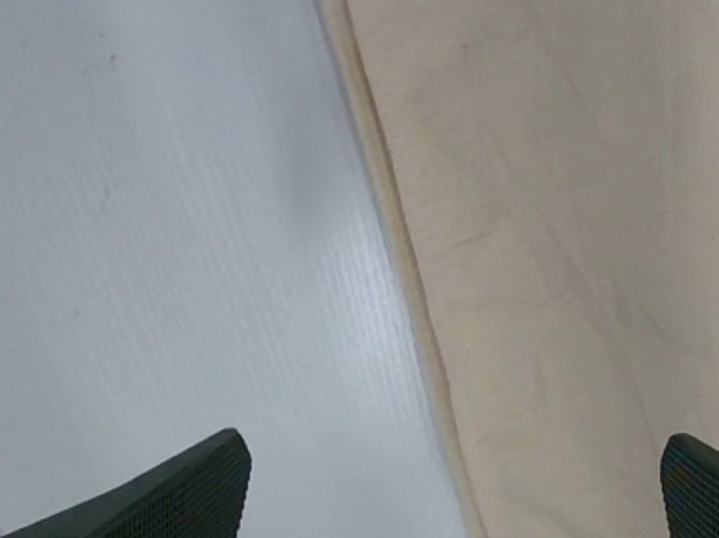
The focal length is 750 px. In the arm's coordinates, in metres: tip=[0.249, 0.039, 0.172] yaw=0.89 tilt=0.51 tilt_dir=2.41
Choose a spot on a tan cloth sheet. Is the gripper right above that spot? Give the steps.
Tan cloth sheet: at (710, 144)
Going straight down, the gripper lands at: (444, 262)
Gap right in the image ≈ 0.102 m
Gap up in the image ≈ 0.047 m
Image right, in the arm's axes = (cos(yaw), sin(yaw)) = (cos(0.89), sin(0.89)) = (0.629, 0.777)
Image up, in the arm's axes = (-sin(yaw), cos(yaw)) = (-0.777, 0.629)
Move = gap right × image right + gap up × image up = 0.102 × (0.629, 0.777) + 0.047 × (-0.777, 0.629) = (0.028, 0.109) m
Goal = tip + move = (0.249, 0.039) + (0.028, 0.109) = (0.277, 0.148) m
Distance to move = √(0.028² + 0.109²) = 0.113 m
Lined up (within 0.02 m)? 0.113 ≥ 0.02, so no
